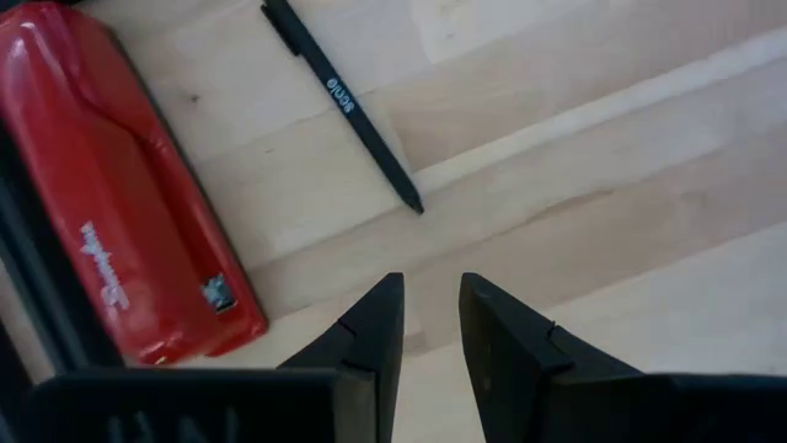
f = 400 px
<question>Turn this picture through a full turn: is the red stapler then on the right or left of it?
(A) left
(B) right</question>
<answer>A</answer>
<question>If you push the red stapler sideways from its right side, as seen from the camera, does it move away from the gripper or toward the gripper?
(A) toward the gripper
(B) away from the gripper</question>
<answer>B</answer>
